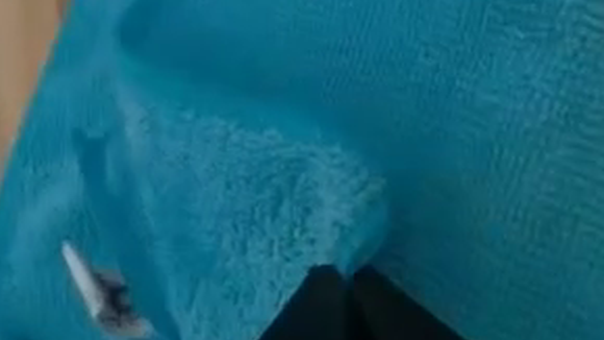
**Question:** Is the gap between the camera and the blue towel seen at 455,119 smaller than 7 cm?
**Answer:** nope

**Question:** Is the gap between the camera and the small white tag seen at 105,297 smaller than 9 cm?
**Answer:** nope

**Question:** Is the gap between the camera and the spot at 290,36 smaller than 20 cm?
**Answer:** yep

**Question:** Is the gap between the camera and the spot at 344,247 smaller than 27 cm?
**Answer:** yep

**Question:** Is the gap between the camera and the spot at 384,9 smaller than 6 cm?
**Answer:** nope

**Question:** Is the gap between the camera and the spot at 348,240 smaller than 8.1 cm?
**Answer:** nope

